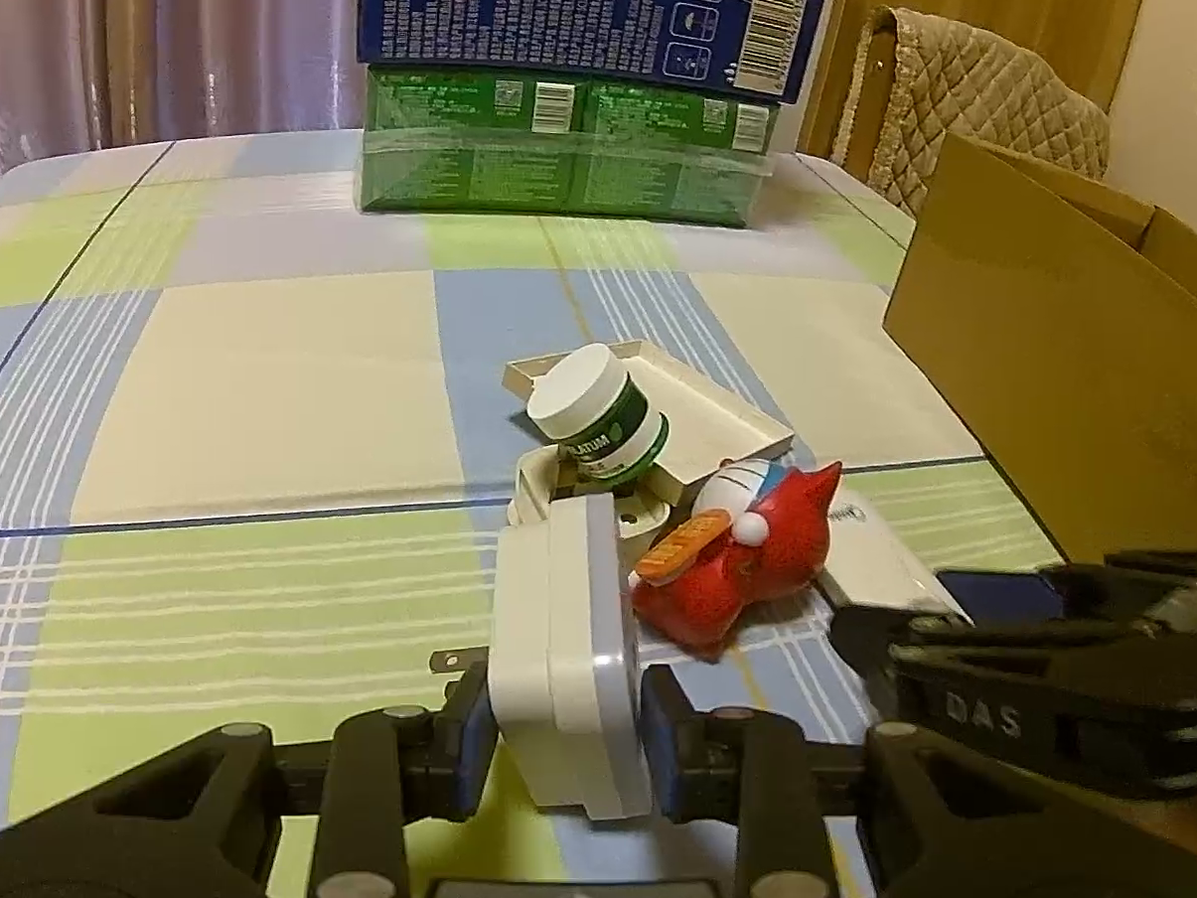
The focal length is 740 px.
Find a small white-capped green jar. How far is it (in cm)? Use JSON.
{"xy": [589, 404], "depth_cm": 21.0}
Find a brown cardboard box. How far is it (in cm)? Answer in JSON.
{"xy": [1135, 381], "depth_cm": 23.0}
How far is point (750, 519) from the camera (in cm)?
20.2
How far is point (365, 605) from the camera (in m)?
0.217
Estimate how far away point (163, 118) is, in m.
1.091
